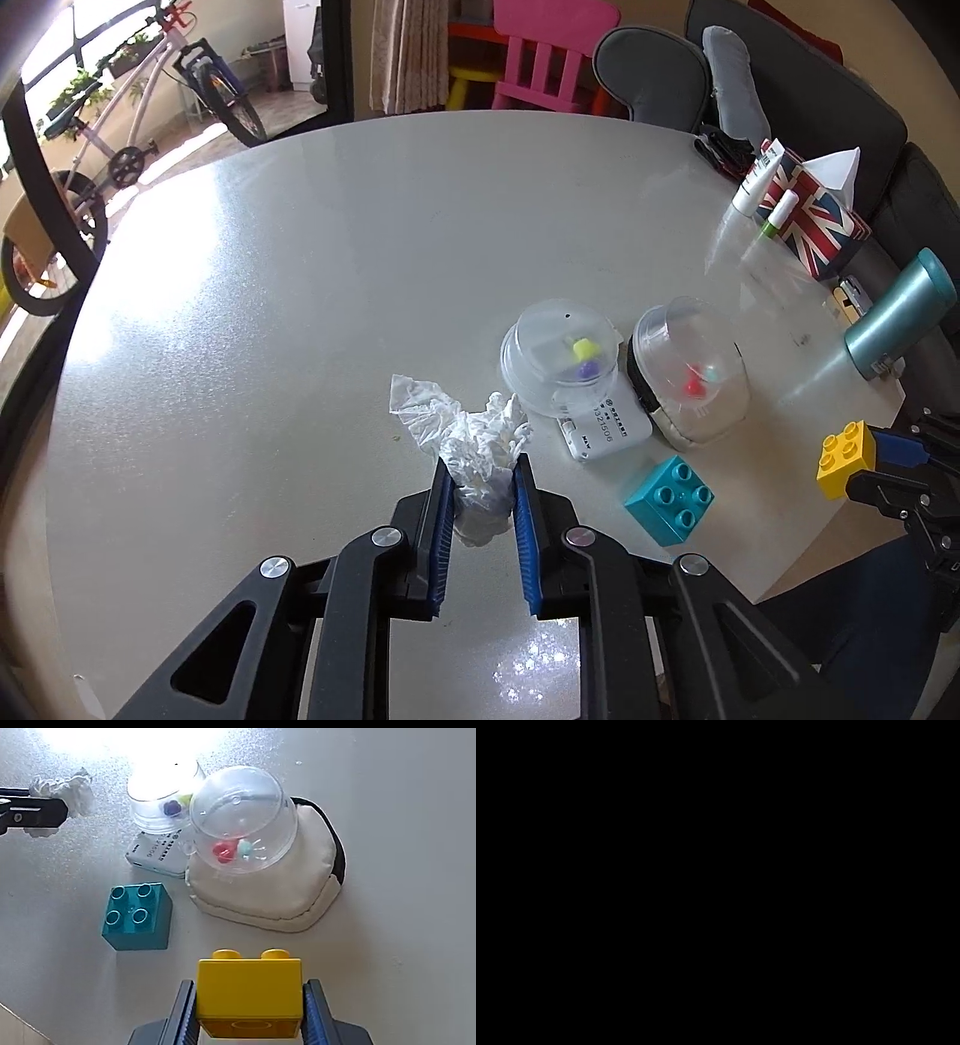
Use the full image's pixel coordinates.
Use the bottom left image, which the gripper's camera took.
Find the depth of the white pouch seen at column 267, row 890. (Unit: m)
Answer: 0.201 metres.
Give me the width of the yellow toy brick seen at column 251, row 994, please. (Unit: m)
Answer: 0.032 metres.
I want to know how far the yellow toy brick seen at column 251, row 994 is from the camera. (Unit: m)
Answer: 0.115 metres.
